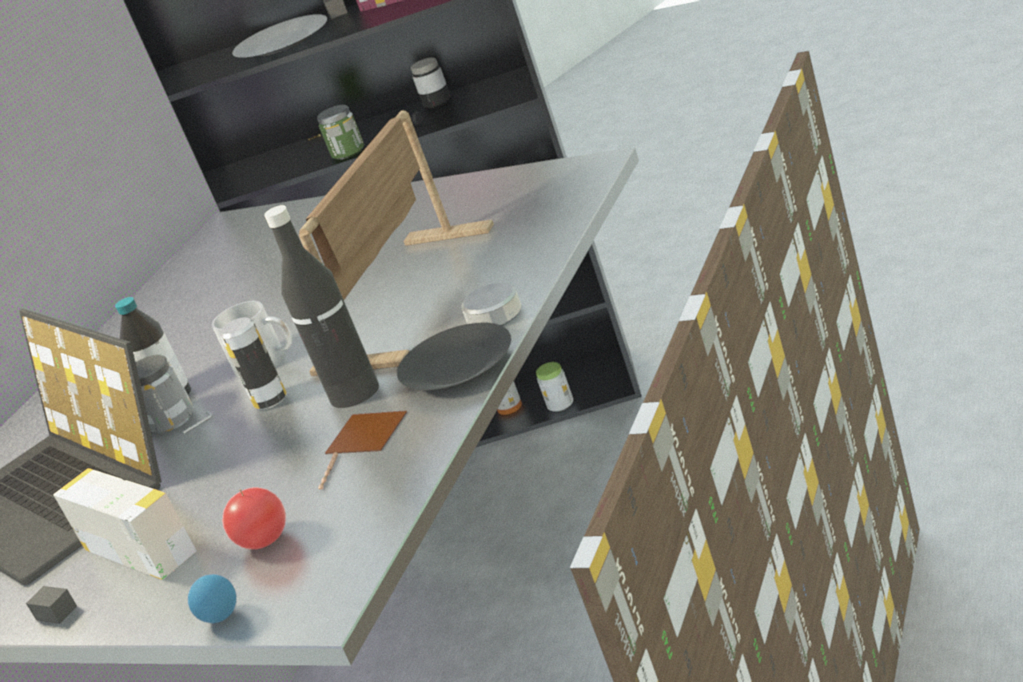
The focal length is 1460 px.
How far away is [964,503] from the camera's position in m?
2.870

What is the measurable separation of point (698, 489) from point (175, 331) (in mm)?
1153

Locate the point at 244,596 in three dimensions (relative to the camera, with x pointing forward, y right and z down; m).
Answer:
(1.756, -0.321, 0.307)

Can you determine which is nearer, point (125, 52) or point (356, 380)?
point (356, 380)

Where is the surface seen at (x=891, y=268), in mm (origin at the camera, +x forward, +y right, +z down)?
(3731, 970, -185)

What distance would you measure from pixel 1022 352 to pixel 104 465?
80.96 inches

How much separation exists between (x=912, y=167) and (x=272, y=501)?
2858mm

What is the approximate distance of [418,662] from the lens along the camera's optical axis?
2981mm

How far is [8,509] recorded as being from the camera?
2115 millimetres

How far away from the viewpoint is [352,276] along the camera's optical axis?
220.7cm

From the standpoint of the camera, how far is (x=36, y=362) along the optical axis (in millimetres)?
2236

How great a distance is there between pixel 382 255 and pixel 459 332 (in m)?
0.429

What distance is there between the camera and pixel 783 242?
2138mm

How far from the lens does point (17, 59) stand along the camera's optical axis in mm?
2510

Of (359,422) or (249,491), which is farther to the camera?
(359,422)

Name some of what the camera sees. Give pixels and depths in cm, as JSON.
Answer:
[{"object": "jar", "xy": [163, 394], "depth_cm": 216.5}, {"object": "laptop", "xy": [77, 440], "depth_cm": 220.8}]

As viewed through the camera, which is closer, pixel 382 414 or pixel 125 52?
pixel 382 414

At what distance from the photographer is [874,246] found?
385.7cm
